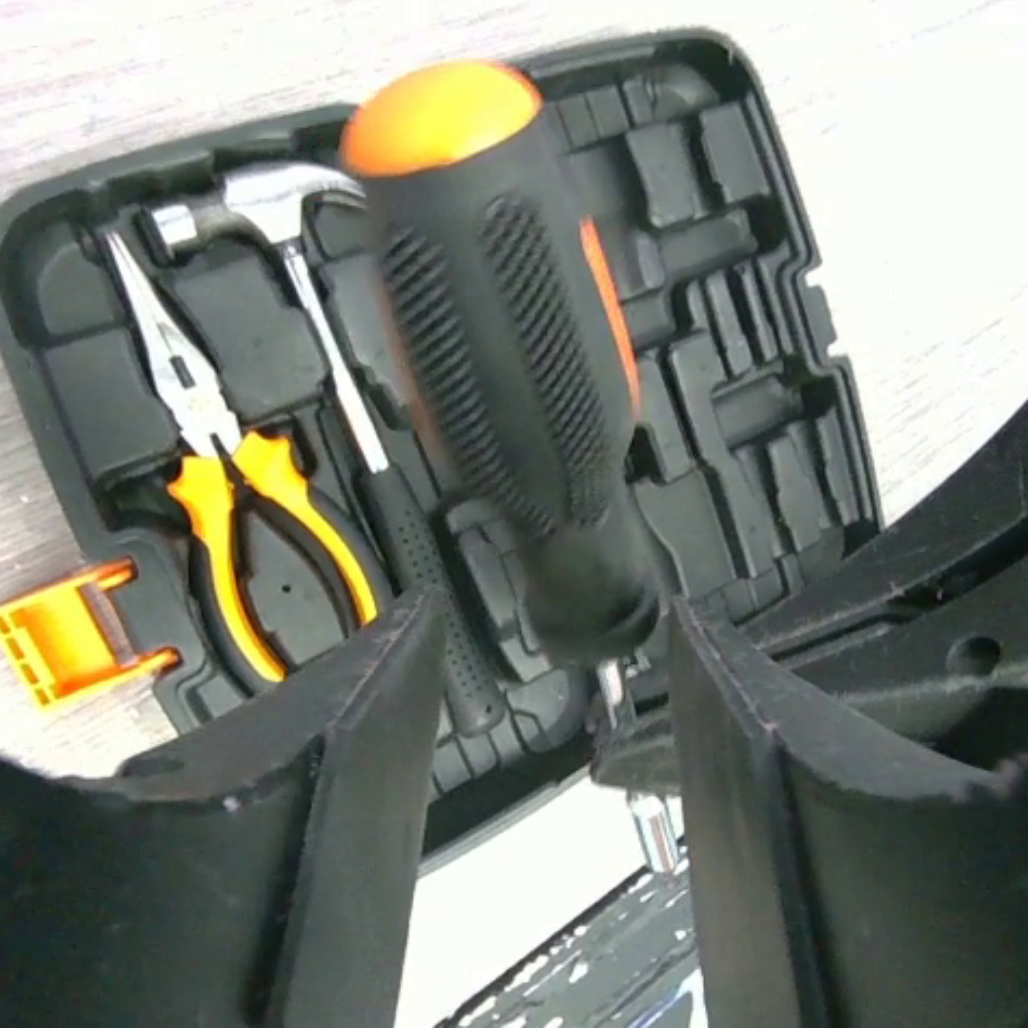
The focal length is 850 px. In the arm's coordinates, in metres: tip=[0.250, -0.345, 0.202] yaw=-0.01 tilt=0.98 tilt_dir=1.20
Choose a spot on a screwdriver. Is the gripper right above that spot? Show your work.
Screwdriver: pixel (509, 325)
Where the gripper would land: (553, 609)
Gap right in the picture ≈ -0.026 m
Gap up in the picture ≈ 0.039 m
Picture right, in the arm's axes = (cos(yaw), sin(yaw)) = (cos(-0.01), sin(-0.01)) = (1.000, -0.010)
Picture up, in the arm's axes = (-sin(yaw), cos(yaw)) = (0.010, 1.000)
Move = gap right · picture right + gap up · picture up = -0.026 · (1.000, -0.010) + 0.039 · (0.010, 1.000) = (-0.026, 0.039) m
New position = tip + move = (0.250, -0.345) + (-0.026, 0.039) = (0.224, -0.306) m
Length of the move = √((-0.026)² + 0.039²) = 0.047 m
Lined up (within 0.02 m)? 0.047 ≥ 0.02, so no
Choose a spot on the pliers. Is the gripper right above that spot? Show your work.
Pliers: pixel (230, 455)
Where the gripper would land: (553, 609)
Gap right in the picture ≈ -0.035 m
Gap up in the picture ≈ 0.035 m
Picture right, in the arm's axes = (cos(yaw), sin(yaw)) = (cos(-0.01), sin(-0.01)) = (1.000, -0.010)
Picture up, in the arm's axes = (-sin(yaw), cos(yaw)) = (0.010, 1.000)
Move = gap right · picture right + gap up · picture up = -0.035 · (1.000, -0.010) + 0.035 · (0.010, 1.000) = (-0.035, 0.035) m
New position = tip + move = (0.250, -0.345) + (-0.035, 0.035) = (0.215, -0.310) m
Length of the move = √((-0.035)² + 0.035²) = 0.049 m
Lined up (within 0.02 m)? 0.049 ≥ 0.02, so no
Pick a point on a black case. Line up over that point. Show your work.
Black case: pixel (749, 470)
Where the gripper would land: (553, 609)
Gap right in the picture ≈ 0.176 m
Gap up in the picture ≈ 0.037 m
Picture right, in the arm's axes = (cos(yaw), sin(yaw)) = (cos(-0.01), sin(-0.01)) = (1.000, -0.010)
Picture up, in the arm's axes = (-sin(yaw), cos(yaw)) = (0.010, 1.000)
Move = gap right · picture right + gap up · picture up = 0.176 · (1.000, -0.010) + 0.037 · (0.010, 1.000) = (0.176, 0.035) m
New position = tip + move = (0.250, -0.345) + (0.176, 0.035) = (0.426, -0.310) m
Length of the move = √(0.176² + 0.035²) = 0.179 m
Lined up already (within 0.02 m)? 0.179 ≥ 0.02, so no
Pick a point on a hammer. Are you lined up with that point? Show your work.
Hammer: pixel (254, 204)
Where the gripper would land: (553, 609)
Gap right in the picture ≈ -0.030 m
Gap up in the picture ≈ 0.115 m
Picture right, in the arm's axes = (cos(yaw), sin(yaw)) = (cos(-0.01), sin(-0.01)) = (1.000, -0.010)
Picture up, in the arm's axes = (-sin(yaw), cos(yaw)) = (0.010, 1.000)
Move = gap right · picture right + gap up · picture up = -0.030 · (1.000, -0.010) + 0.115 · (0.010, 1.000) = (-0.029, 0.115) m
New position = tip + move = (0.250, -0.345) + (-0.029, 0.115) = (0.221, -0.230) m
Length of the move = √((-0.029)² + 0.115²) = 0.119 m
Lined up (within 0.02 m)? 0.119 ≥ 0.02, so no
